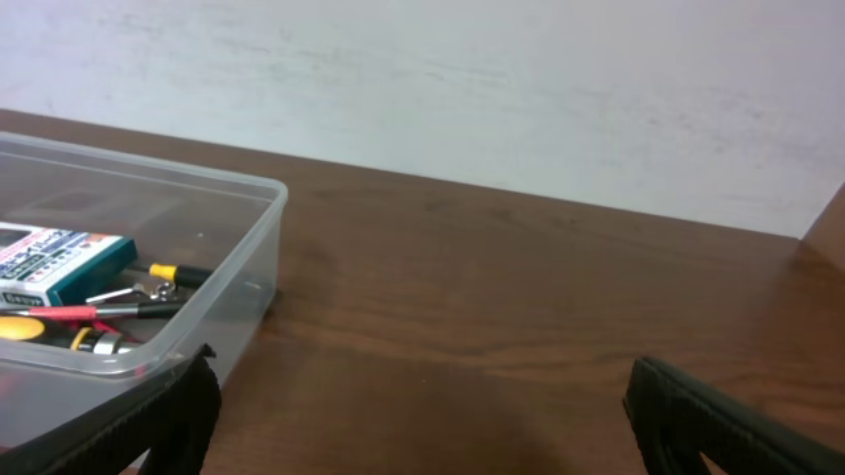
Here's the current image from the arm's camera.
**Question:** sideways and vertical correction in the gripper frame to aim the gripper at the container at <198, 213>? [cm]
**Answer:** left by 17.6 cm, down by 5.3 cm

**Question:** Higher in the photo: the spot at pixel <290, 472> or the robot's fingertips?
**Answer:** the robot's fingertips

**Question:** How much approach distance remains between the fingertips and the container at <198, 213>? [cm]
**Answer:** roughly 24.1 cm

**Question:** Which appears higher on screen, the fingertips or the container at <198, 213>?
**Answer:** the container at <198, 213>

